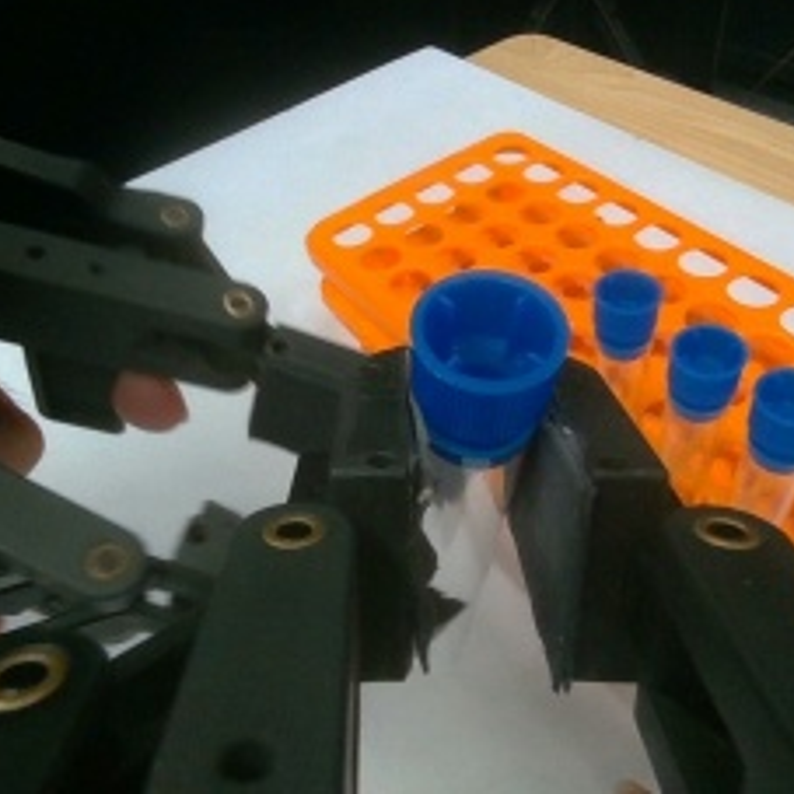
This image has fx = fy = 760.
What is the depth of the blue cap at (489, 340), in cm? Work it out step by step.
Real size ≈ 1.8 cm
Edges: (489, 274), (489, 463)
Size in the image = 463 - 274 = 189 px
Distance = focal length × real size / size in the image = 760 × 1.8 / 189 = 7.2 cm
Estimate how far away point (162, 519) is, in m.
0.298
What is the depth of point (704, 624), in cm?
5.7
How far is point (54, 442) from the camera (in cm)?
33.4
